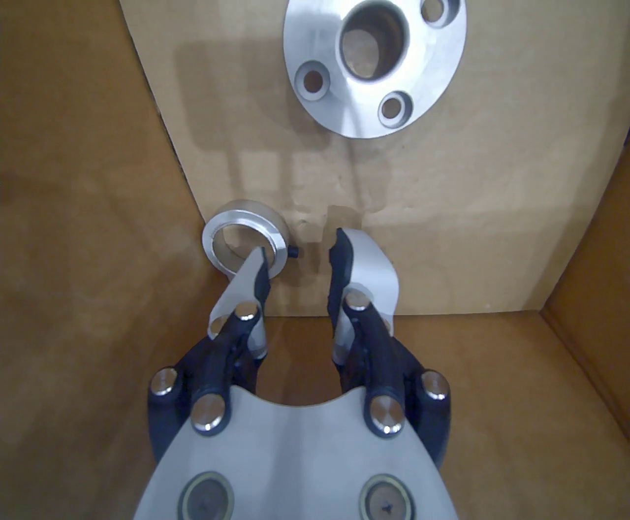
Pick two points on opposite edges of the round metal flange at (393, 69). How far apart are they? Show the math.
Physical size ≈ 5.3 cm
Edges: (286, 69), (456, 69)
Apparent size = 456 - 286 = 170 px
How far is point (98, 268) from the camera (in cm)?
7.9
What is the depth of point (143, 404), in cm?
9.1
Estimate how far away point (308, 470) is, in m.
0.048
